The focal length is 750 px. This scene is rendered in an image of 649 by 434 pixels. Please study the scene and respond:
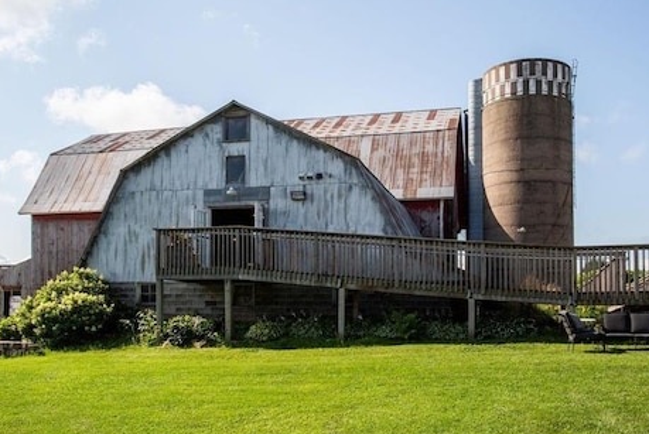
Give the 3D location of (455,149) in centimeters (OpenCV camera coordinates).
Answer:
(427, -220, 2441)

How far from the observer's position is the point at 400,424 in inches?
349

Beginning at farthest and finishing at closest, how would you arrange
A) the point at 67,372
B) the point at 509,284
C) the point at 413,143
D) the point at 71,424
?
the point at 413,143, the point at 509,284, the point at 67,372, the point at 71,424

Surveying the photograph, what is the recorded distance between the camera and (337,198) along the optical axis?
20.3 meters

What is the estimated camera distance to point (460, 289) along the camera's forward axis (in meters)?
16.9

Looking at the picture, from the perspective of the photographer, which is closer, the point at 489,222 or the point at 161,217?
the point at 161,217

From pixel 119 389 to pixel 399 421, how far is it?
194 inches

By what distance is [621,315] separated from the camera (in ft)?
48.5

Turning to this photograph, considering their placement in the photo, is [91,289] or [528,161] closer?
[91,289]

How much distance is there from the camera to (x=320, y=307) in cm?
1964

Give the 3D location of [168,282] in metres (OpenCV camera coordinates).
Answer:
(-4.26, 1.78, 20.81)

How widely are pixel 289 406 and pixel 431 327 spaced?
7741 mm

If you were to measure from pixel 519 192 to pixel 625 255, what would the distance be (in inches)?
382

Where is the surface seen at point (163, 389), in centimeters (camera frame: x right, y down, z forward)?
(-245, 262, 1160)

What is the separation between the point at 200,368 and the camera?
13.8 m

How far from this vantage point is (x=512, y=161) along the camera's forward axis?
25.3 meters

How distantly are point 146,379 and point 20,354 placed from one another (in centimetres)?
700

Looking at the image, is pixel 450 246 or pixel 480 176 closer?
pixel 450 246

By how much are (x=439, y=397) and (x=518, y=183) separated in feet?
53.5

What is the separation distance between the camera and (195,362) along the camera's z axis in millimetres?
14701

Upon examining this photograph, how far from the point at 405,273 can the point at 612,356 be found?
5648mm

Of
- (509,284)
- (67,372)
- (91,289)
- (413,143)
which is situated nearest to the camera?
(67,372)

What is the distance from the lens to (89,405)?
35.3ft
